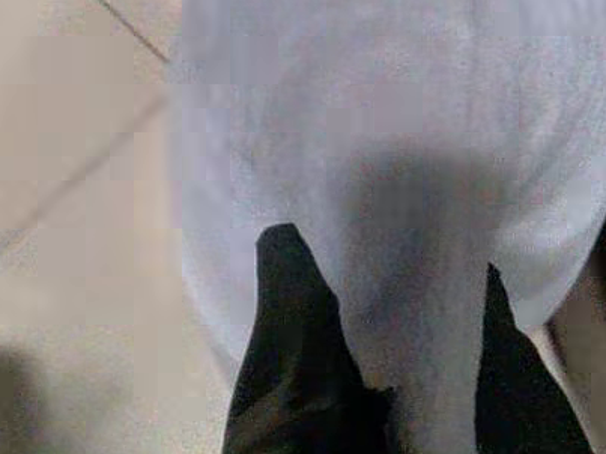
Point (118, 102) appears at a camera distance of 60.5 centimetres.
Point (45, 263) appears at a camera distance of 57.7 centimetres.
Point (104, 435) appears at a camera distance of 55.1 centimetres.
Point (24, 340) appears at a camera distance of 57.1 centimetres.
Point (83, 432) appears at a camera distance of 55.4 centimetres.
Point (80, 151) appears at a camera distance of 59.8 centimetres.
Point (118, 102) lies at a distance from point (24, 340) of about 24.0 centimetres.
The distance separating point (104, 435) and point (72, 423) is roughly 3.1 centimetres.
